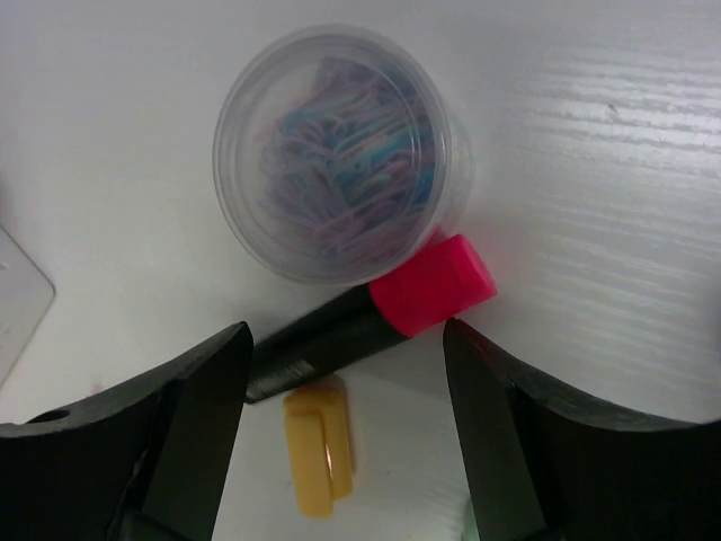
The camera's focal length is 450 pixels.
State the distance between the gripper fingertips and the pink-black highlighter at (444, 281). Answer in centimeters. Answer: About 3.8 centimeters.
